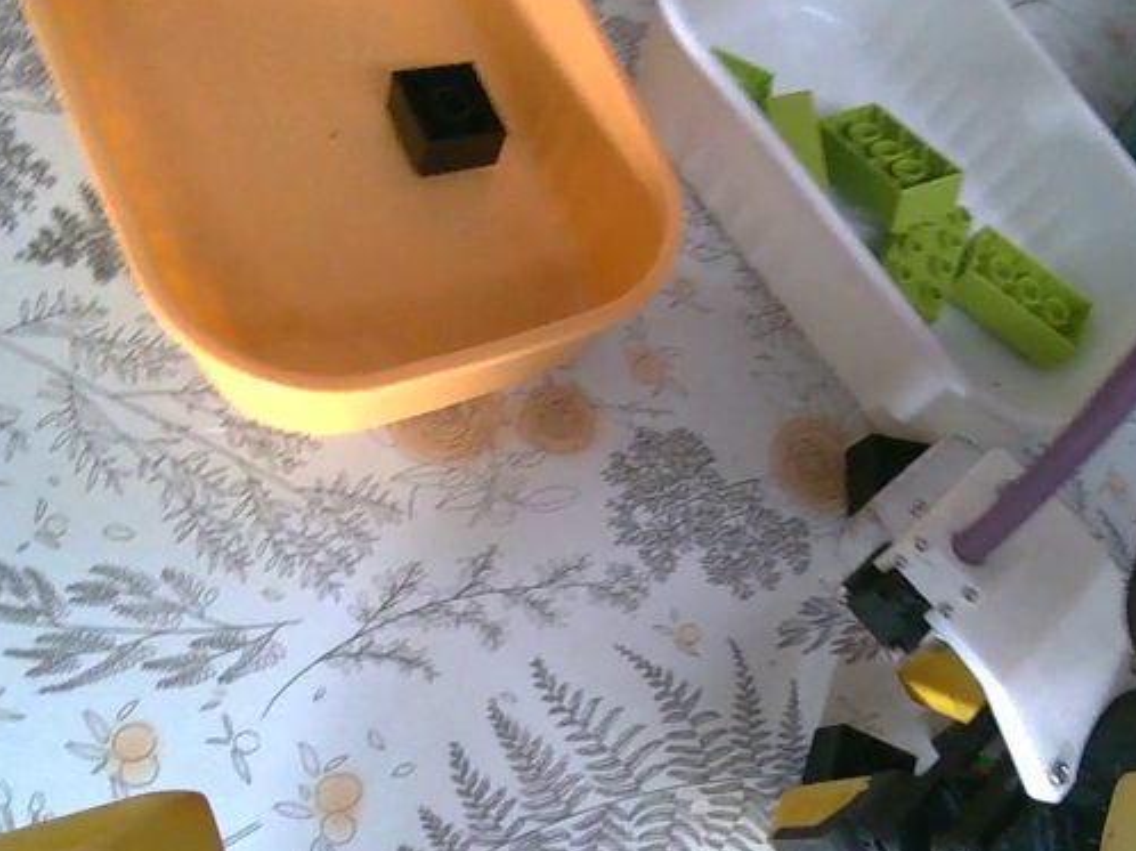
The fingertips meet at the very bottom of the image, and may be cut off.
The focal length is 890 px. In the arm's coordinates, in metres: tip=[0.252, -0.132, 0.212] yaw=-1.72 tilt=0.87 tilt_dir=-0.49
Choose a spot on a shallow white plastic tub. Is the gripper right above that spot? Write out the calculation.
Shallow white plastic tub: pixel (913, 35)
Where the gripper would land: (419, 834)
Offset right in the image ≈ 0.193 m
Offset up in the image ≈ 0.348 m
Image right, in the arm's axes = (cos(yaw), sin(yaw)) = (cos(-1.72), sin(-1.72)) = (-0.149, -0.989)
Image up, in the arm's axes = (-sin(yaw), cos(yaw)) = (0.989, -0.149)
Move = offset right × image right + offset up × image up = 0.193 × (-0.149, -0.989) + 0.348 × (0.989, -0.149) = (0.315, -0.243) m
Target = tip + move = (0.252, -0.132) + (0.315, -0.243) = (0.567, -0.375) m
Distance to move = √(0.315² + (-0.243)²) = 0.398 m
Lined up (within 0.02 m)? 0.398 ≥ 0.02, so no
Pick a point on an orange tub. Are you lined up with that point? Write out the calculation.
Orange tub: pixel (345, 290)
Where the gripper would land: (419, 834)
Offset right in the image ≈ -0.040 m
Offset up in the image ≈ 0.176 m
Image right, in the arm's axes = (cos(yaw), sin(yaw)) = (cos(-1.72), sin(-1.72)) = (-0.149, -0.989)
Image up, in the arm's axes = (-sin(yaw), cos(yaw)) = (0.989, -0.149)
Move = offset right × image right + offset up × image up = -0.040 × (-0.149, -0.989) + 0.176 × (0.989, -0.149) = (0.180, 0.013) m
Target = tip + move = (0.252, -0.132) + (0.180, 0.013) = (0.432, -0.119) m
Distance to move = √(0.180² + 0.013²) = 0.180 m
Lined up (within 0.02 m)? 0.180 ≥ 0.02, so no
